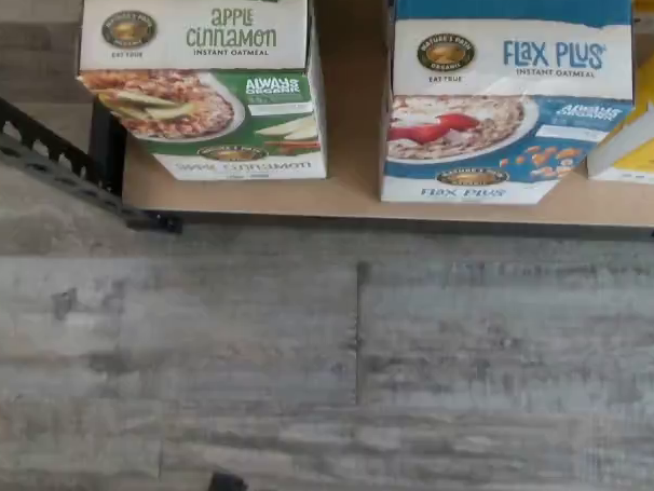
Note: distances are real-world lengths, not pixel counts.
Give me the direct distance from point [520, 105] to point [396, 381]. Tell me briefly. Close to 31.9 centimeters.
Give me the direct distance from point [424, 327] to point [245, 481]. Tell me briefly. Close to 21.5 centimeters.
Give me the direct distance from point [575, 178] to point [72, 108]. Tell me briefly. Close to 47.9 centimeters.
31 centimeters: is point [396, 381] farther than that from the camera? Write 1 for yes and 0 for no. 1
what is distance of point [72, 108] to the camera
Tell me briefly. Somewhere near 65.4 centimeters.
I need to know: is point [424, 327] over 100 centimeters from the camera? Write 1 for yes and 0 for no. 0
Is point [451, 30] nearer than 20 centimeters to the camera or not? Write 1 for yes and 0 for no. 0
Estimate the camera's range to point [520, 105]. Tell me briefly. Estimated at 34.8 centimeters.
